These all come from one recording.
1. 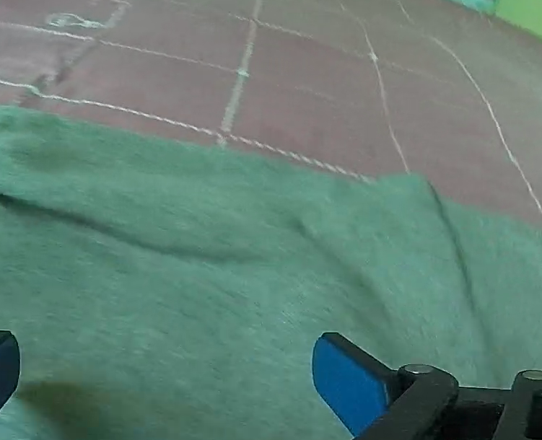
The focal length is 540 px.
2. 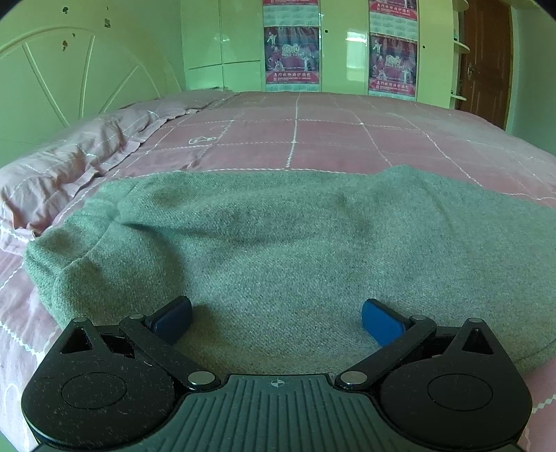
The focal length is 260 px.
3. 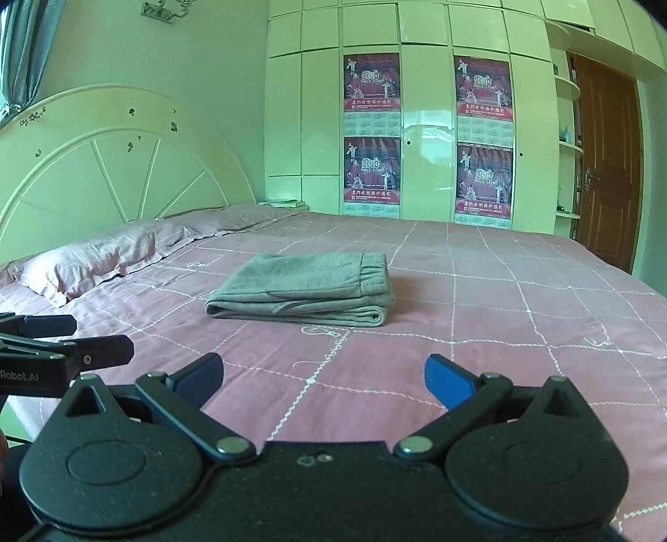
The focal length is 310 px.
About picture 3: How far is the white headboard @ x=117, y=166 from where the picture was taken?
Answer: 100.3 cm.
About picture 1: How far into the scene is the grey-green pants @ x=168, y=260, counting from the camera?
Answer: 23.0 cm.
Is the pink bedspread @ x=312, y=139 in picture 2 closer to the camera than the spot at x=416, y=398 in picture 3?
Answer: No.
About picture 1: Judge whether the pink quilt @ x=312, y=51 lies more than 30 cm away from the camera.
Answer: Yes.
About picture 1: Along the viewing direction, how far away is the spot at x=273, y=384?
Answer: 19.4 cm.
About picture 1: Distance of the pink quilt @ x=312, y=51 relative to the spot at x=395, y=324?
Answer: 40.0 cm.
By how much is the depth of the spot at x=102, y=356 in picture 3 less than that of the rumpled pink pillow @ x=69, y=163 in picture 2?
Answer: 19.6 cm.
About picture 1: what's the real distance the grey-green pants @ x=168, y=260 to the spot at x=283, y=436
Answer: 9.2 cm.
